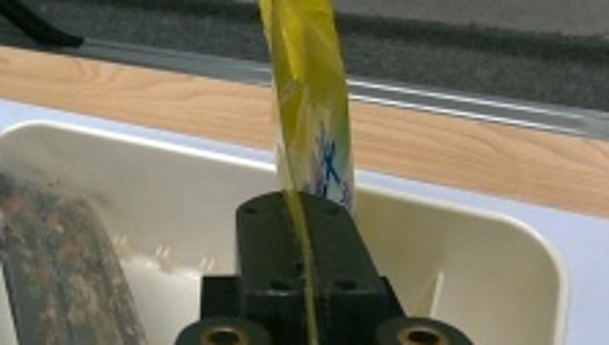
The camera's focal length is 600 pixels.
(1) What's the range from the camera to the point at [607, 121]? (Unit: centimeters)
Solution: 115 cm
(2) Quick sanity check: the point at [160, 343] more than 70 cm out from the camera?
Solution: no
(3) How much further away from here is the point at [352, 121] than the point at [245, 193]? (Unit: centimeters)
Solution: 15 cm
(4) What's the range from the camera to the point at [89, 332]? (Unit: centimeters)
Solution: 21 cm
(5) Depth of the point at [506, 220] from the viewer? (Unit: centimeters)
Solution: 21 cm
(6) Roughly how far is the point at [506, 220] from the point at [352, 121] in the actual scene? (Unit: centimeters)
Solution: 19 cm
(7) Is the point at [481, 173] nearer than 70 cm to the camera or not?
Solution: yes
